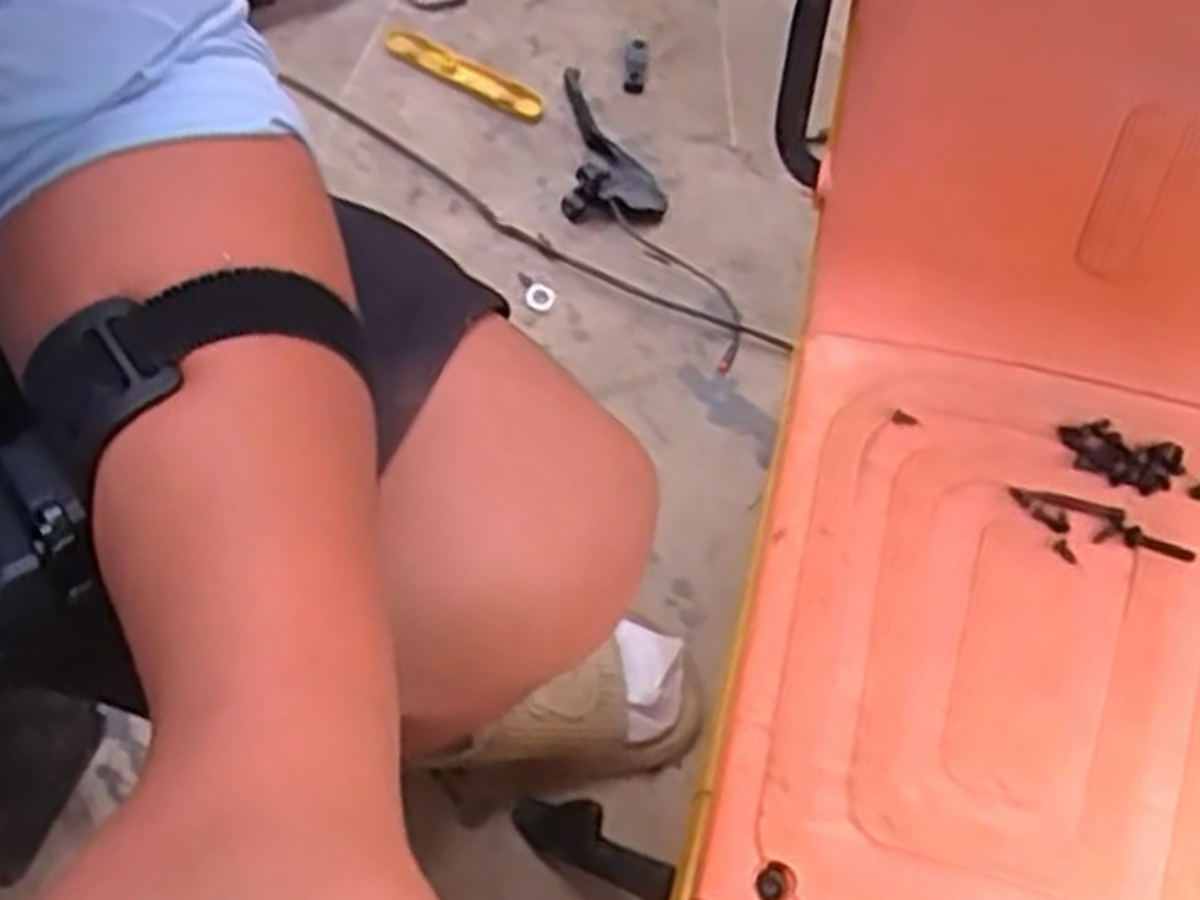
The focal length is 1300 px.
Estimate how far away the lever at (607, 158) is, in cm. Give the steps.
Opposite edges: (577, 69), (577, 223)
Real span ≈ 12.2 cm
Span in the image = 223 - 69 = 154 px
Distance = focal length * real span / span in the image = 1300 * 12.2 / 154 = 103.0 cm
